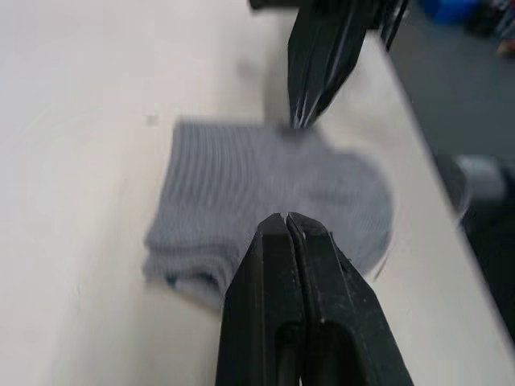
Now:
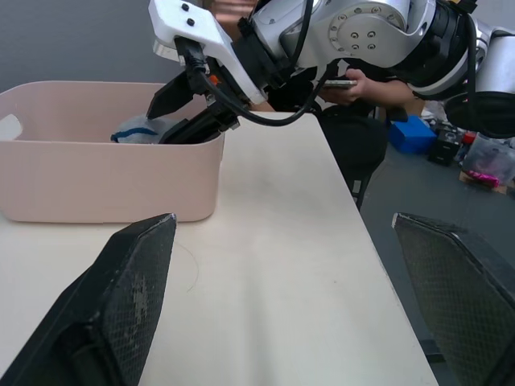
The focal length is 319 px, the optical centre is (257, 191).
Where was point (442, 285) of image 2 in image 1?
on the gripper
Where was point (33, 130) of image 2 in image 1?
out of view
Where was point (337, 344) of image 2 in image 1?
hidden
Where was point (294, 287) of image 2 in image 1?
[271, 31]
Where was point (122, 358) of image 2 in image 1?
on the gripper
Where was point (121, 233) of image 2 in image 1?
on the gripper
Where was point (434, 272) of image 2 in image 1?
on the gripper
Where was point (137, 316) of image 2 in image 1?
on the gripper
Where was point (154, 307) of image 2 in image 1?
on the gripper
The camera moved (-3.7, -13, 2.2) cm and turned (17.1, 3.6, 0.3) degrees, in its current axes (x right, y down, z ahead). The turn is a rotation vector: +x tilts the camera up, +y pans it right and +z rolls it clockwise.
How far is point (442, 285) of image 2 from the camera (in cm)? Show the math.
Same point in image 1: it moves with the camera, so can't triangulate
Depth by eye ≈ 7.6 cm
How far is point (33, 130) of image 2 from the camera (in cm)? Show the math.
Same point in image 1: out of view, so can't triangulate
Depth by eye ≈ 37.0 cm
